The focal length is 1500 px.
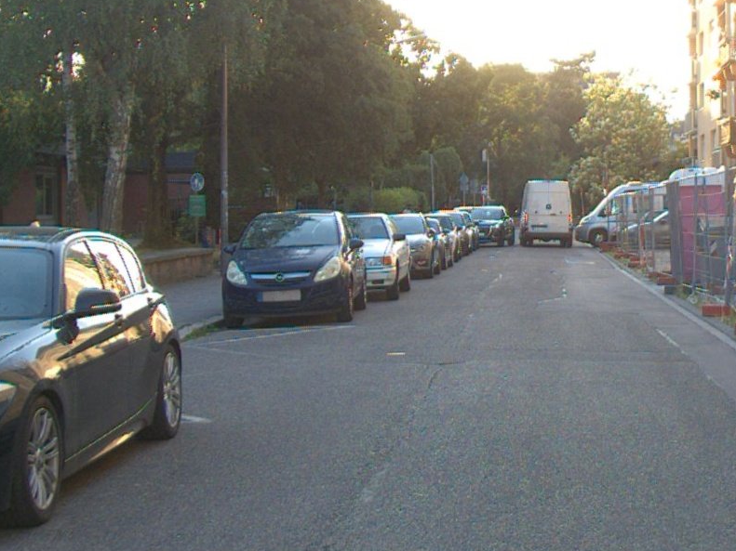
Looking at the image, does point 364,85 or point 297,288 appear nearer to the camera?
point 297,288

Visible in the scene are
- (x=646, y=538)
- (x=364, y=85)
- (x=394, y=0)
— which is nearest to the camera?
(x=646, y=538)

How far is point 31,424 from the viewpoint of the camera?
7.44m

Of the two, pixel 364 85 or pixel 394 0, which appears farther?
pixel 394 0

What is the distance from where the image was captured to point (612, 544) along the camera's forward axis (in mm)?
6900

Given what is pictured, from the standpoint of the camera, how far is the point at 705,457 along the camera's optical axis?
29.7 feet

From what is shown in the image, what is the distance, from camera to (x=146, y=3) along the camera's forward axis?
26.8m

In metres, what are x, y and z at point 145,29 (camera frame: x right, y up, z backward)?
(-3.83, 4.10, -26.69)

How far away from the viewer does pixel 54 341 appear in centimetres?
799

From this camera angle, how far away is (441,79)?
72.7 m

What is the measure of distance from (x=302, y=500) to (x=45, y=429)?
1.37 meters

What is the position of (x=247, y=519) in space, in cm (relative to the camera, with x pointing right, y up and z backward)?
(-58, -115, -760)

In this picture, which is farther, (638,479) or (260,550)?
(638,479)

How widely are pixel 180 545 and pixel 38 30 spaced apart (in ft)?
65.9

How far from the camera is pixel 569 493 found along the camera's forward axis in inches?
314

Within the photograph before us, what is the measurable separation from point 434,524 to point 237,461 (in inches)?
90.7

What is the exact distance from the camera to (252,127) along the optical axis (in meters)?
45.0

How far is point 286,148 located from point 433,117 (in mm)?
24129

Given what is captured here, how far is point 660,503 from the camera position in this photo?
766 centimetres

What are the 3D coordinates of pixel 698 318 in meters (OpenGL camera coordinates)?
(4.59, -0.59, -20.67)

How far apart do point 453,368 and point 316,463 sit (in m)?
5.29

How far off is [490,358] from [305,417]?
436 cm

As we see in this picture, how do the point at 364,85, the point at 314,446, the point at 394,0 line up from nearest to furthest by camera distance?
1. the point at 314,446
2. the point at 364,85
3. the point at 394,0
